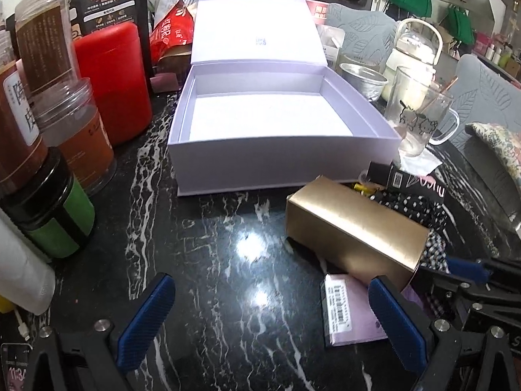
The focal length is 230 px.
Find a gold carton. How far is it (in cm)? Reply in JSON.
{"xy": [353, 230], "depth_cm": 13.9}
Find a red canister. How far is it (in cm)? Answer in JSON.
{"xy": [114, 78], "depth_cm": 19.0}
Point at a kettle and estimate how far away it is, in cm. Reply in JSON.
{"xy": [415, 51], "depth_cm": 28.4}
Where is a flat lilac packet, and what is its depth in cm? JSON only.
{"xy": [350, 311], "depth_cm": 13.7}
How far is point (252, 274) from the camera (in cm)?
16.7
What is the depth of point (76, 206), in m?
0.146
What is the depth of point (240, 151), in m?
0.182
